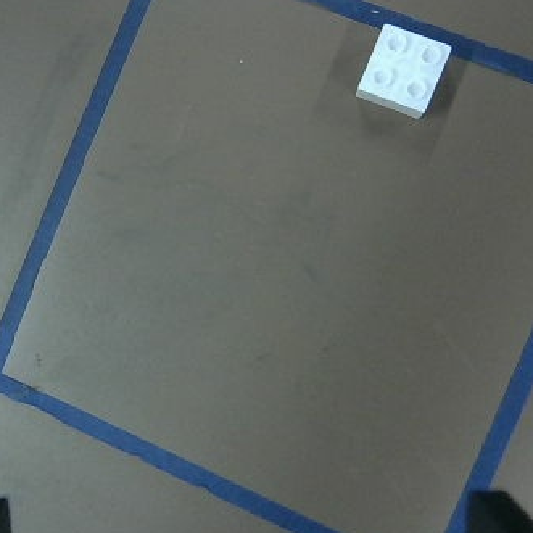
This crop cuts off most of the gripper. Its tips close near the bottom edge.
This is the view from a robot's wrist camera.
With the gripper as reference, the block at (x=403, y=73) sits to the right.
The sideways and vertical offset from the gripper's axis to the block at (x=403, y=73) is 9 centimetres to the right and 11 centimetres up.
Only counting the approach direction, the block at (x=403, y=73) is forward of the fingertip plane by 19 centimetres.
